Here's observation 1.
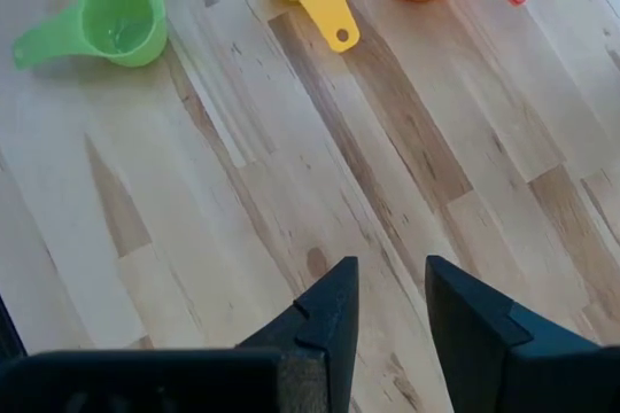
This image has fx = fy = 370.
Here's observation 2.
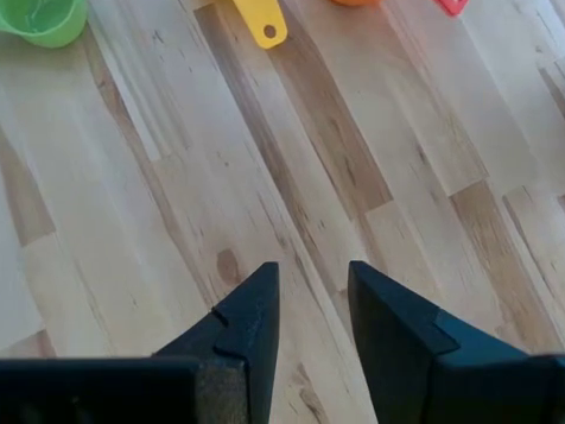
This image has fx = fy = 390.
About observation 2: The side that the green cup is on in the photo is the left.
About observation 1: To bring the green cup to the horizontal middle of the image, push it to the right.
